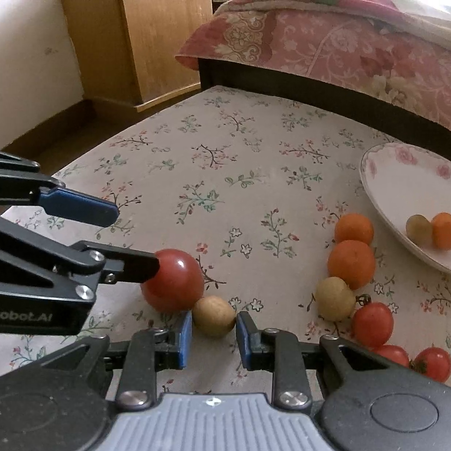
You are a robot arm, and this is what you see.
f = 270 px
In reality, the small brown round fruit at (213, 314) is 1.0 in wide.
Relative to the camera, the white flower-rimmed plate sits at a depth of 9.3 in.
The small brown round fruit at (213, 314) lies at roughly 5.8 in from the camera.
